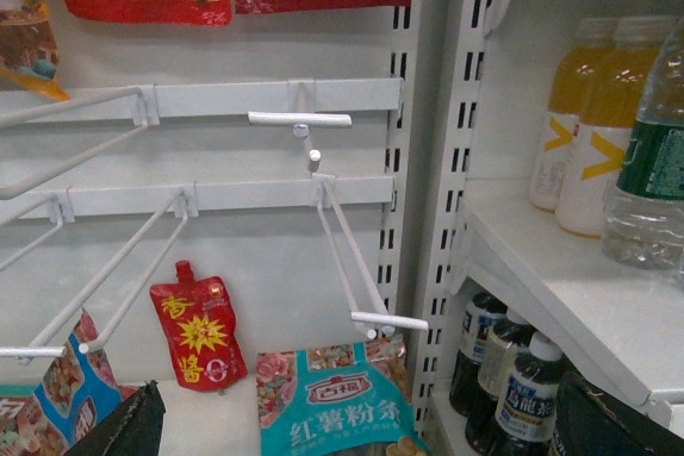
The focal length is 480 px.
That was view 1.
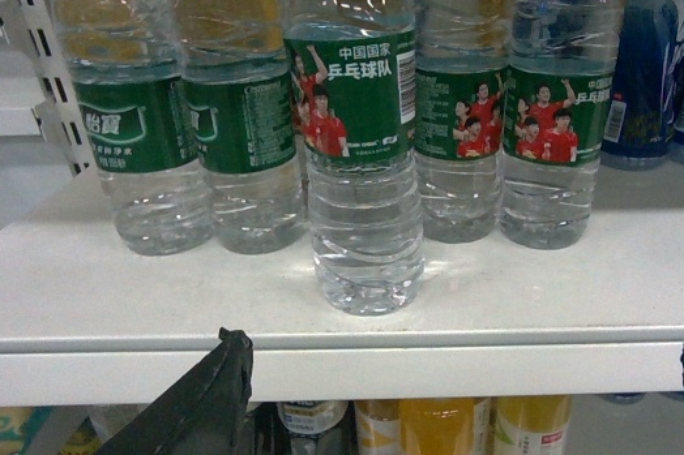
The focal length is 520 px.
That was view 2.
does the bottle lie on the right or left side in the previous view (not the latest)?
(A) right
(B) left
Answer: (A)
